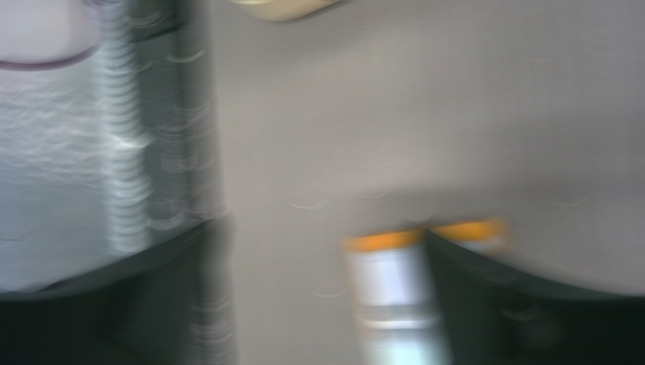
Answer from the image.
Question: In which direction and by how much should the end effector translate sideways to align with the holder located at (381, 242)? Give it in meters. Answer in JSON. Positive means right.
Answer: {"right_m": 0.053}

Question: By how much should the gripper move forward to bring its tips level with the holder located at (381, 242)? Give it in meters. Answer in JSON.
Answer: {"estimate_m": 0.050}

